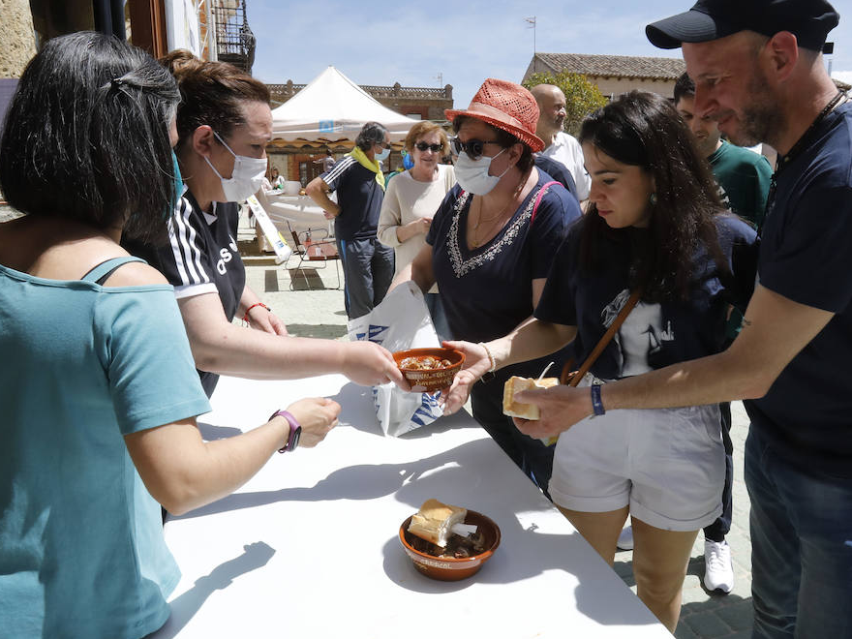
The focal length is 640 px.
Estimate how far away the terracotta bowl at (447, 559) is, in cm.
139.9
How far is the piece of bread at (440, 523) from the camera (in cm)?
147.6
